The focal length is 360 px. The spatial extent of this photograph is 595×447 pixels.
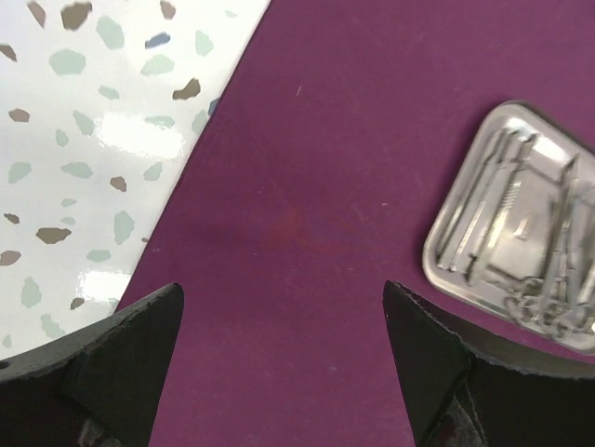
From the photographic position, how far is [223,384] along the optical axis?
271 millimetres

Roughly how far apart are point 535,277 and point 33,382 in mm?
367

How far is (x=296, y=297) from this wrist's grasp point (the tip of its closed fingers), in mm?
129

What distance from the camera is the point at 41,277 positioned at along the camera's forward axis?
0.230 meters

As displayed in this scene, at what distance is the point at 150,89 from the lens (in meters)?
0.228

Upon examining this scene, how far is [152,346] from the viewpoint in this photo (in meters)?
0.115

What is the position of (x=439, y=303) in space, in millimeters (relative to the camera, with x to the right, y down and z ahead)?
(114, 64, 304)

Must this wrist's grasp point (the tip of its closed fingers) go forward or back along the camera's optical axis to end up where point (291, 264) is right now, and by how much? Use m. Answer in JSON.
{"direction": "forward", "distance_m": 0.121}

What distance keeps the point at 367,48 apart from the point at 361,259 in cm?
15.4

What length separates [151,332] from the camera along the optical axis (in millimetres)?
114

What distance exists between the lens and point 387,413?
313mm

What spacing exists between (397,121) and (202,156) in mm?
145

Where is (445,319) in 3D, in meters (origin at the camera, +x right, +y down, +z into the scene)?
(0.039, 0.026, 0.100)

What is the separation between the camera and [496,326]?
322 millimetres

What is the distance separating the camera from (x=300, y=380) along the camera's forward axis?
287 mm

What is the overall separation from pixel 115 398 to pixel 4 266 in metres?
0.192

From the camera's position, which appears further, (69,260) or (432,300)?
(432,300)

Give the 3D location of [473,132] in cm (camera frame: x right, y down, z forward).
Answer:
(13.7, -7.5, 28.9)

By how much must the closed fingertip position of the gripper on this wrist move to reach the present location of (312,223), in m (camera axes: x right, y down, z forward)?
(0.015, -0.026, 0.120)

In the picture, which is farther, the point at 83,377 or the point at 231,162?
the point at 231,162

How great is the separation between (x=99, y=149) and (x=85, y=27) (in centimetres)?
7.1

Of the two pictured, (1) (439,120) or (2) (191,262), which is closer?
(2) (191,262)

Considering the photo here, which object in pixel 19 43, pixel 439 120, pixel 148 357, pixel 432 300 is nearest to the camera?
pixel 148 357

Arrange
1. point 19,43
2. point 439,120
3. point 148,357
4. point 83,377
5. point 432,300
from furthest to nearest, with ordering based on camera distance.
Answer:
1. point 432,300
2. point 439,120
3. point 19,43
4. point 148,357
5. point 83,377

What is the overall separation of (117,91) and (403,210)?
215 millimetres

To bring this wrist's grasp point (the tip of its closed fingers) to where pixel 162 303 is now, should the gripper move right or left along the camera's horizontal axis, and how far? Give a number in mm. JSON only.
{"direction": "left", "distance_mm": 40}

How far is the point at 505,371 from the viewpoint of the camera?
0.063 m
